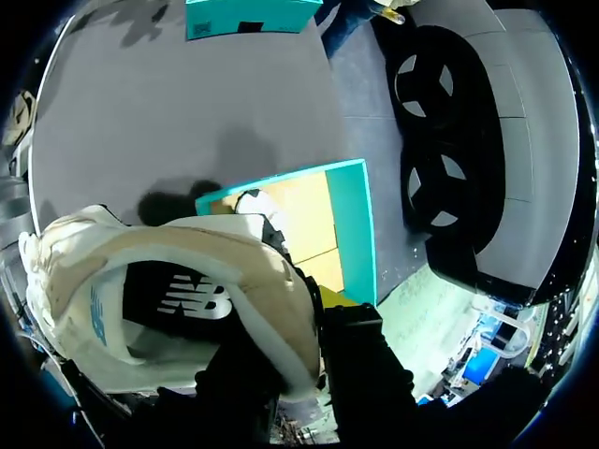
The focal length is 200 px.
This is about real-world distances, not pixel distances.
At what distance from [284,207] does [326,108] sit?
0.272 metres

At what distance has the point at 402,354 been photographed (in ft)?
7.693

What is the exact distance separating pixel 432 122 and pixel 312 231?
58.89 inches

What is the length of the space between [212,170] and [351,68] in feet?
5.093

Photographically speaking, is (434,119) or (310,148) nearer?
(310,148)

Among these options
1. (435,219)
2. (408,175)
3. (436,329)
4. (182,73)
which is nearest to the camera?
(182,73)

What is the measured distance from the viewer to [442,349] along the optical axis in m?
3.257

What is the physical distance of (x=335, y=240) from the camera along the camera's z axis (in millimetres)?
514

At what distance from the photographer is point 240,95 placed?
367mm

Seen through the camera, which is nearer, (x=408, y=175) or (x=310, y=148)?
(x=310, y=148)

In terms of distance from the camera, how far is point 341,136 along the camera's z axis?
1.582 ft

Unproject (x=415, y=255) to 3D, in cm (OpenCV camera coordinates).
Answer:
(122.8, 44.8, 191.9)

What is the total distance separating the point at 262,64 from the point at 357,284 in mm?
604

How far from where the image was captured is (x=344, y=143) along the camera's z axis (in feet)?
1.606

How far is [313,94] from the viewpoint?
0.432 metres

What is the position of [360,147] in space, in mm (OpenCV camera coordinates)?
(435, -521, 1417)

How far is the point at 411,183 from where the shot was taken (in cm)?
159.5

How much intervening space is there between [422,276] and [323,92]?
95.06 inches

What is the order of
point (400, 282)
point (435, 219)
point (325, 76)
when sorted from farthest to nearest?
point (400, 282), point (435, 219), point (325, 76)

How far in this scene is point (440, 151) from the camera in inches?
48.98

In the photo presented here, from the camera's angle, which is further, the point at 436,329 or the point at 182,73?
the point at 436,329

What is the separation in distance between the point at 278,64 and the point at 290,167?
0.273 m

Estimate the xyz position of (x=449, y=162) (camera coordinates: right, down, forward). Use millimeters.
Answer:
(1117, -407, 1184)
